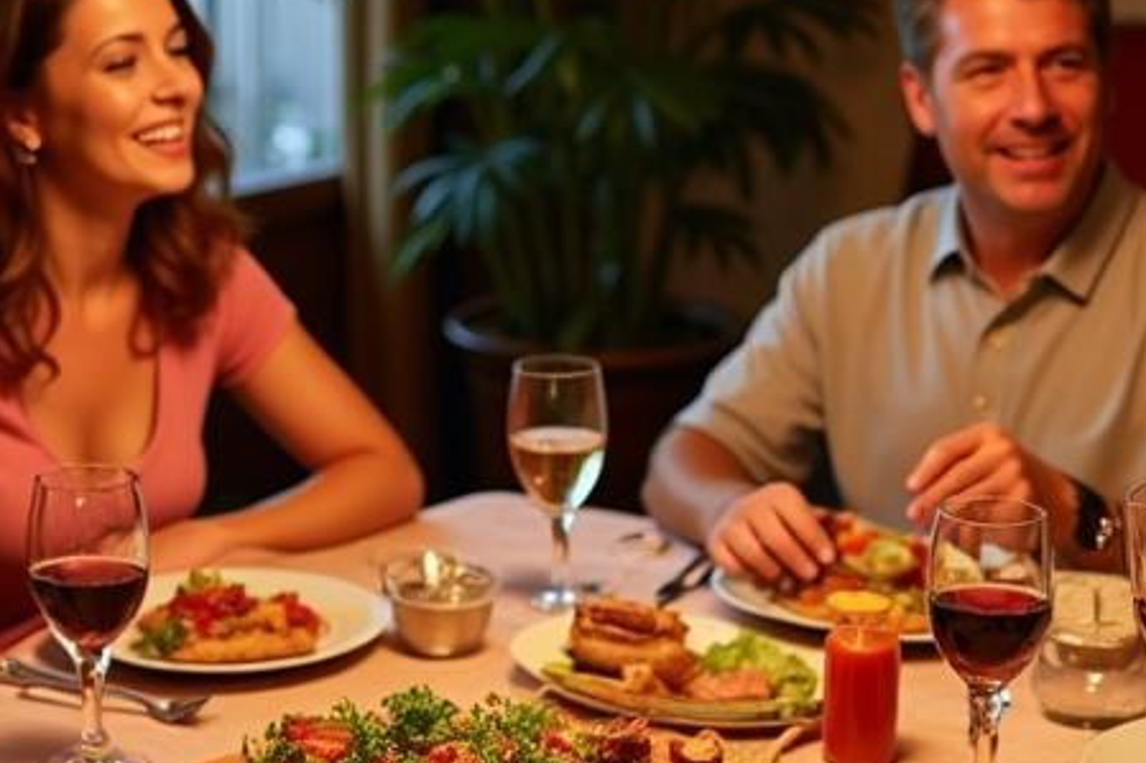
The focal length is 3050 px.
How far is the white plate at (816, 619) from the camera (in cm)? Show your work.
Edges: (715, 601), (929, 622)
Real span ≈ 16.7 cm
Span in pixels = √((929 - 715)² + (622 - 601)²) = 215 px
Depth = focal length · real span / span in pixels = 3050 · 16.7 / 215 = 236.9 cm
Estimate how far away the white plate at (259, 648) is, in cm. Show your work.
Edges: (128, 629), (390, 627)
Real span ≈ 20.2 cm
Span in pixels = √((390 - 128)² + (629 - 627)²) = 262 px
Depth = focal length · real span / span in pixels = 3050 · 20.2 / 262 = 235.2 cm
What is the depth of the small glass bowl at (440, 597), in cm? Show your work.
Edges: (437, 549), (437, 660)
Real span ≈ 8.4 cm
Span in pixels = 660 - 549 = 111 px
Depth = focal length · real span / span in pixels = 3050 · 8.4 / 111 = 230.8 cm
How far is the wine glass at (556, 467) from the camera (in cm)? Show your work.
Edges: (556, 354), (556, 610)
Real span ≈ 19.4 cm
Span in pixels = 610 - 354 = 256 px
Depth = focal length · real span / span in pixels = 3050 · 19.4 / 256 = 231.1 cm
